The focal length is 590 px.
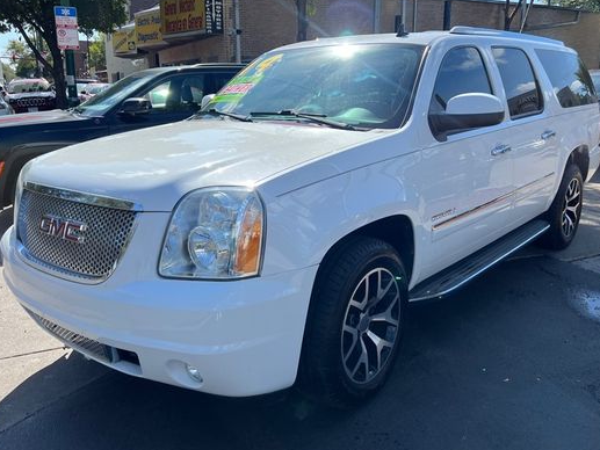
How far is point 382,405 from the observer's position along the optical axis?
319cm

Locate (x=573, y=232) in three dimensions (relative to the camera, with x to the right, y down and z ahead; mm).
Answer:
(2812, 77, 5965)

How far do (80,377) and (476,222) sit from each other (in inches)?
106

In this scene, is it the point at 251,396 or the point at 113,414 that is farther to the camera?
the point at 113,414

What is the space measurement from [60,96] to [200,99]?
44.7 feet

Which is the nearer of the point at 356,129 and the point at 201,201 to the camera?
the point at 201,201

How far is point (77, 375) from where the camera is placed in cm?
357

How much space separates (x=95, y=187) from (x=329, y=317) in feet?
3.96

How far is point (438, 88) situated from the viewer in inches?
143

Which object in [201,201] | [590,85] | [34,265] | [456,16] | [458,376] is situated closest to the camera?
[201,201]

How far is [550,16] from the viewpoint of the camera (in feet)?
81.9

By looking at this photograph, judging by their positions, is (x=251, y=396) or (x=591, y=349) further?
(x=591, y=349)

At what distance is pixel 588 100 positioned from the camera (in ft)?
19.8

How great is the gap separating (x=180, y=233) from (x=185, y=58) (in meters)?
23.0

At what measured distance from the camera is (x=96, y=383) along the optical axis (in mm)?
3471

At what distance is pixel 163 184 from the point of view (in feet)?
8.31

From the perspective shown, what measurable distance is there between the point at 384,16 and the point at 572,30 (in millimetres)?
9989

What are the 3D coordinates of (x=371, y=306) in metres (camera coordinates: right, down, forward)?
(0.38, 0.43, 3.11)

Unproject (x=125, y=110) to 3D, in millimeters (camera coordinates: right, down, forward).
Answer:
(-1965, -1292, 6747)

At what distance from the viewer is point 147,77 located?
23.9 feet

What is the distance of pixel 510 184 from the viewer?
14.2 ft

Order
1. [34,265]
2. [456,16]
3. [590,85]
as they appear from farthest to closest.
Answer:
[456,16]
[590,85]
[34,265]

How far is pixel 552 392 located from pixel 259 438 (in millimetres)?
1680
